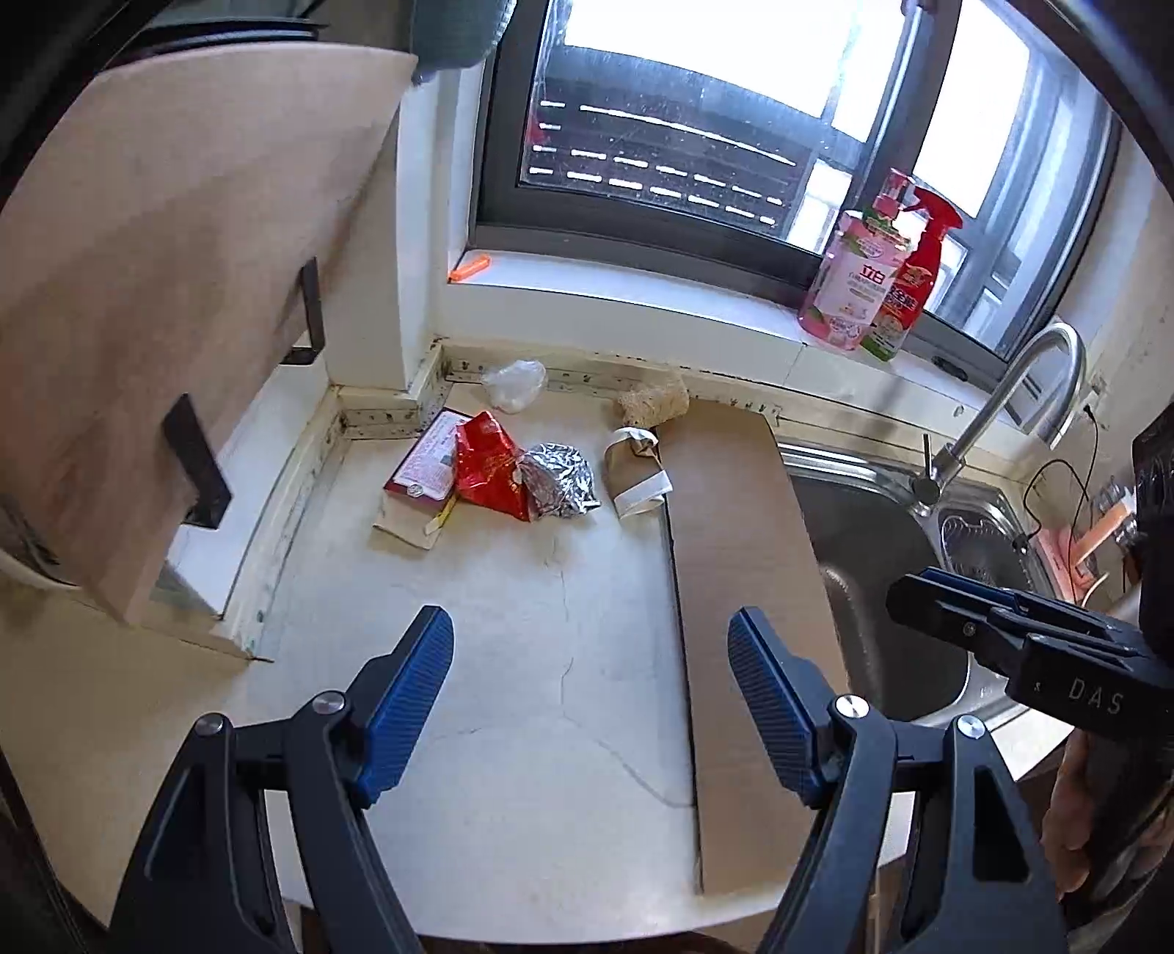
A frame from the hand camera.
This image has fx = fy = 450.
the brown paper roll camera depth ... 0.427 m
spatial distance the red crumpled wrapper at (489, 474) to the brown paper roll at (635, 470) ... 0.141 m
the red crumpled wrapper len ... 0.086 m
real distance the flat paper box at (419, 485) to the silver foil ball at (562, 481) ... 0.122 m
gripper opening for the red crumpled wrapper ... 0.055 m
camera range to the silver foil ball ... 0.379 m
